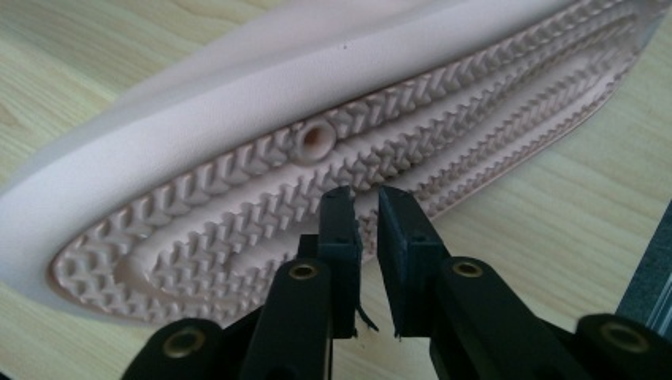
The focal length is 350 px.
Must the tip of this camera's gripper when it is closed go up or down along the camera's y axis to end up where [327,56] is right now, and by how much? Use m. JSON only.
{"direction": "up", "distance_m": 0.045}

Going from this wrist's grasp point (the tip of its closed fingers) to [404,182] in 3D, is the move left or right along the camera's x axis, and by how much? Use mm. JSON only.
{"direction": "right", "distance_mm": 21}

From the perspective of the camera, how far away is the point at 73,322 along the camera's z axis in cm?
18.9

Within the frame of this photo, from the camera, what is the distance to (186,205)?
9.1cm

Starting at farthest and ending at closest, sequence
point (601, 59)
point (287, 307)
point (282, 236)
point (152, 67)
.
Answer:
point (152, 67)
point (601, 59)
point (282, 236)
point (287, 307)

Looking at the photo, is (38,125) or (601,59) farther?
(38,125)

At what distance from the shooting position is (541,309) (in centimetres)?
17.5

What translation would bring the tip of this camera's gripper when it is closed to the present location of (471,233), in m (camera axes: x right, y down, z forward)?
(0.063, 0.014, 0.068)

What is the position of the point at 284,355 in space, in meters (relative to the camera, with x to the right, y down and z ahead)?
(-0.008, 0.025, 0.052)

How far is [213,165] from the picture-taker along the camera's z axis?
0.288 feet

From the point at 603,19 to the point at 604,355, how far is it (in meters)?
0.132

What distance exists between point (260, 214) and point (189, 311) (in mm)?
53

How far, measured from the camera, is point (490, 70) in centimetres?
11.7

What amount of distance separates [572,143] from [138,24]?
0.829 ft

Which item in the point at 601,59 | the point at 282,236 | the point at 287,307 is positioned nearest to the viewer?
the point at 287,307

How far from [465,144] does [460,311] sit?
108mm

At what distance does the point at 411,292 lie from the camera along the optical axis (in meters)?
0.078

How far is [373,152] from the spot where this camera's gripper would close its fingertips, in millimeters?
22

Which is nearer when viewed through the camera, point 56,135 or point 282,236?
point 282,236

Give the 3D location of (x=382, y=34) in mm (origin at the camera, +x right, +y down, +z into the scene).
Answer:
(16, -51, 111)

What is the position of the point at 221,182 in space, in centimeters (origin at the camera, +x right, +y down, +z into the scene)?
(-3.0, -0.2, 9.2)

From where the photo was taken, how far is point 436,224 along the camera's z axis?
0.593 feet

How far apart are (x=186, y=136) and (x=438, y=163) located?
0.108 metres

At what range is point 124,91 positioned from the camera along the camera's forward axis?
0.649ft

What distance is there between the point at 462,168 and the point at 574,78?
0.231 feet

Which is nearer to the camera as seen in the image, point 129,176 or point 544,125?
point 129,176

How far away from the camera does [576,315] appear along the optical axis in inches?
6.84
